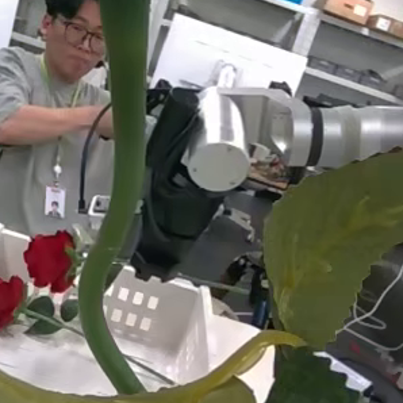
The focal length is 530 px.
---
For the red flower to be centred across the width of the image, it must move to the right.
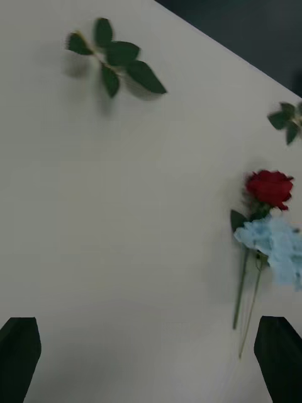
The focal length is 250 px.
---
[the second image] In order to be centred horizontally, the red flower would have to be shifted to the left.
